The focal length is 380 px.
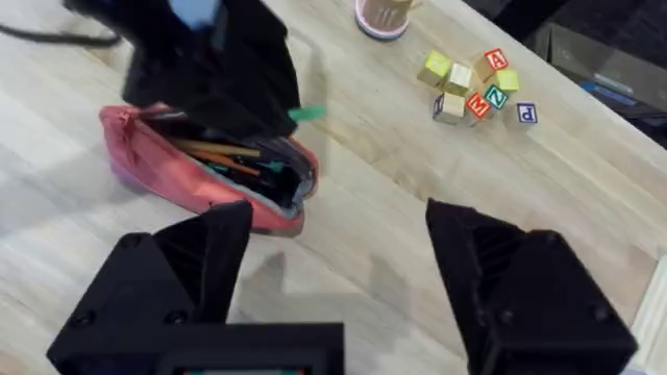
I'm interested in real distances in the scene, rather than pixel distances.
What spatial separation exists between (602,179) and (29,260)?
0.735m

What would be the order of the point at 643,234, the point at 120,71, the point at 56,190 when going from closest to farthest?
the point at 56,190 → the point at 120,71 → the point at 643,234

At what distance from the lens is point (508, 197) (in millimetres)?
523

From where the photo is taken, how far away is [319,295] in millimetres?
442

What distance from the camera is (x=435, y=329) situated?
459mm

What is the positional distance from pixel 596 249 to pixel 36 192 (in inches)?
27.61

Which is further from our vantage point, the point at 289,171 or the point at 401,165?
the point at 401,165

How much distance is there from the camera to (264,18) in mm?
242

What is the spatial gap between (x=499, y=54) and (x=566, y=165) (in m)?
0.188

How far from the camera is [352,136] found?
49.8 centimetres

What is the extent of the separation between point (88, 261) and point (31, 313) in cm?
6.7

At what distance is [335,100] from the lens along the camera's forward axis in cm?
50.6

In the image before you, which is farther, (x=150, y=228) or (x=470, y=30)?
(x=470, y=30)

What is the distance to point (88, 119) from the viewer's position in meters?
0.437

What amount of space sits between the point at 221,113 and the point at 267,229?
24.3cm

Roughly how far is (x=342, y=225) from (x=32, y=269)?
13.00 inches

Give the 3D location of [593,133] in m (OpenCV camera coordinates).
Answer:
(0.390, -0.075, 0.581)

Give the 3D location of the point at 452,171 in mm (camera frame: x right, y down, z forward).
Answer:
(155, -15, 516)

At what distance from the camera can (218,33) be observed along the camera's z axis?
19.7cm

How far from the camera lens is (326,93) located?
50.6cm

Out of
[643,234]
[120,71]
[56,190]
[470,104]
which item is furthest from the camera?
[643,234]

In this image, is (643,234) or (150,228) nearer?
(150,228)

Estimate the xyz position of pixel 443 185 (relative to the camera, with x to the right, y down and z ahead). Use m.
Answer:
(0.140, 0.004, 0.508)
